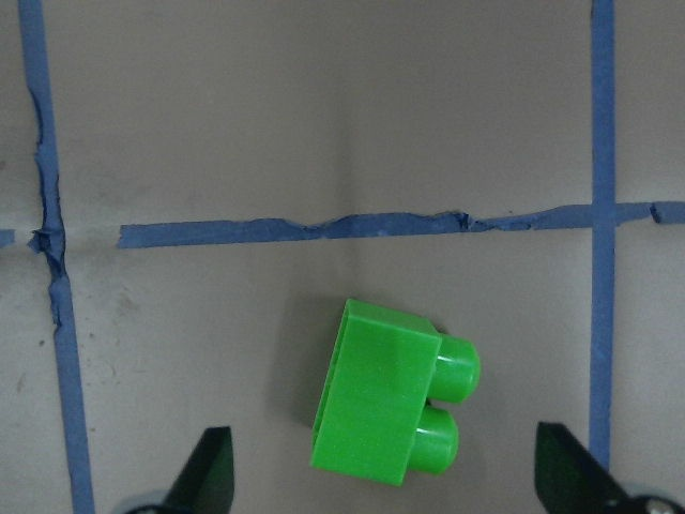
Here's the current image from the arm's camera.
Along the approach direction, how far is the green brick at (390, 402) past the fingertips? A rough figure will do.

About 0.03 metres, forward only.

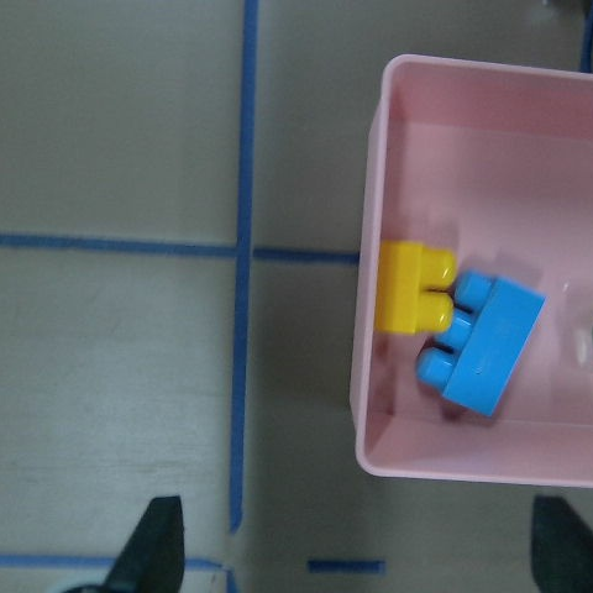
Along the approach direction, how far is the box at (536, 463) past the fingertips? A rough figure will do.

About 0.19 metres, forward only.

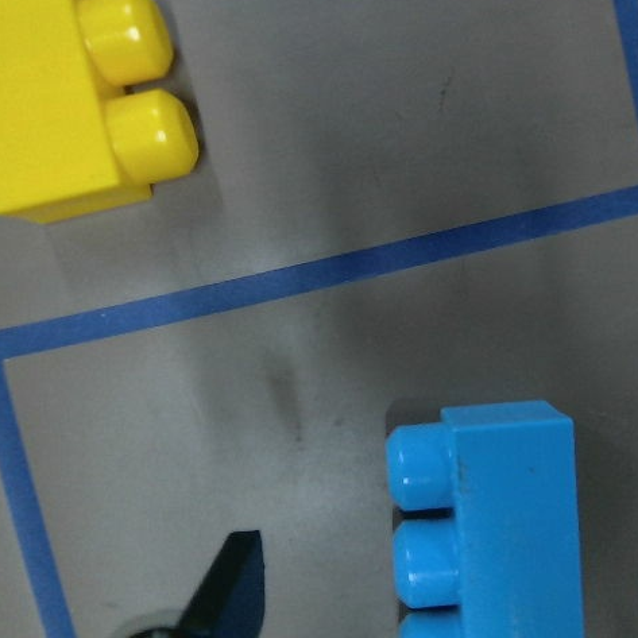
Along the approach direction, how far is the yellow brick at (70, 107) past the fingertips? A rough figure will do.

About 0.03 metres, forward only.

